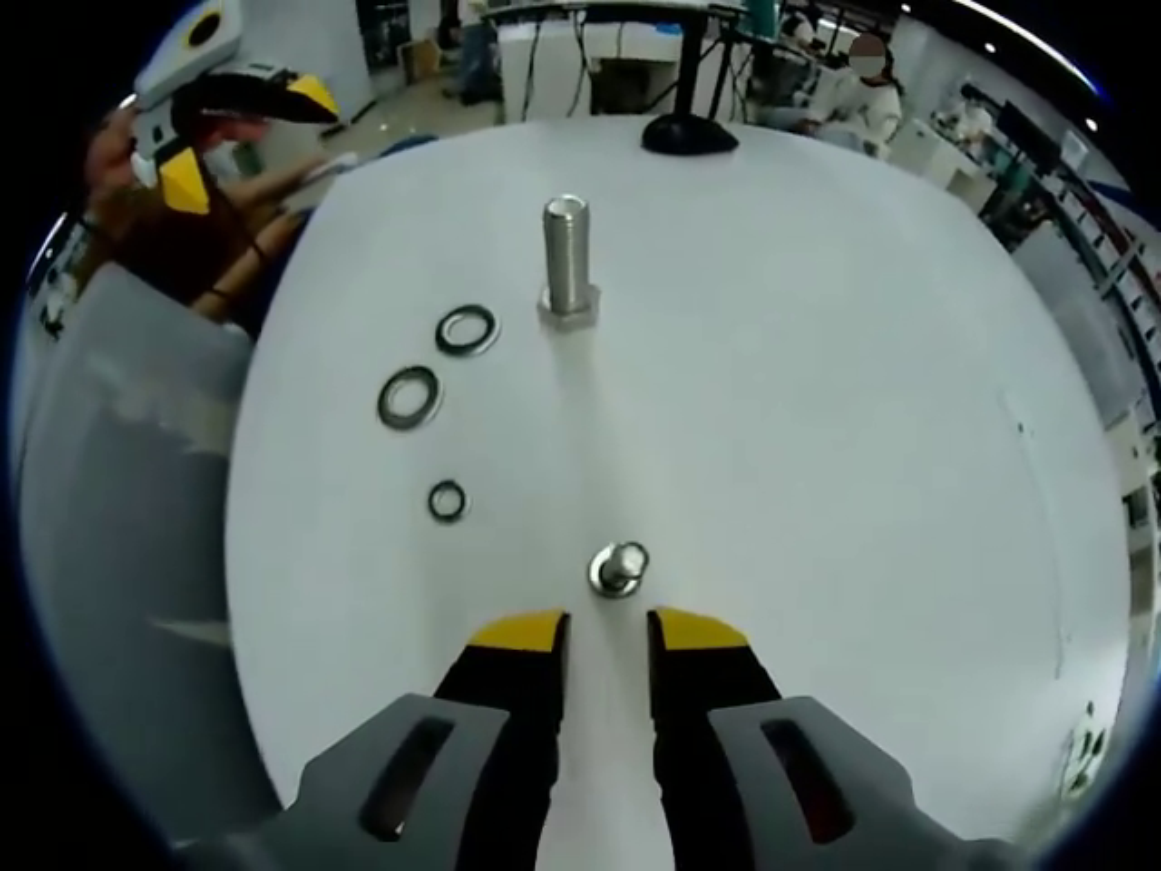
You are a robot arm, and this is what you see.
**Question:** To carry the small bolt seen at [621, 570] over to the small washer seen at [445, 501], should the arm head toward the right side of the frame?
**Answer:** no

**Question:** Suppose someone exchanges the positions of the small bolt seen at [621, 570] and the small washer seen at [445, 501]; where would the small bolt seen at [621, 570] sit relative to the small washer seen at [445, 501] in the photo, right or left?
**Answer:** left

